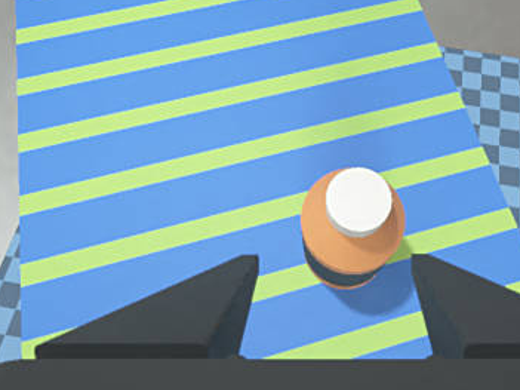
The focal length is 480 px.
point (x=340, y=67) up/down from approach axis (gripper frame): Up 4.7 cm
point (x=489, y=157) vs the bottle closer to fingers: The bottle
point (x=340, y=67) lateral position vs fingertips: Right 0.5 cm
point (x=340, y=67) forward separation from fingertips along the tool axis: 24.8 cm
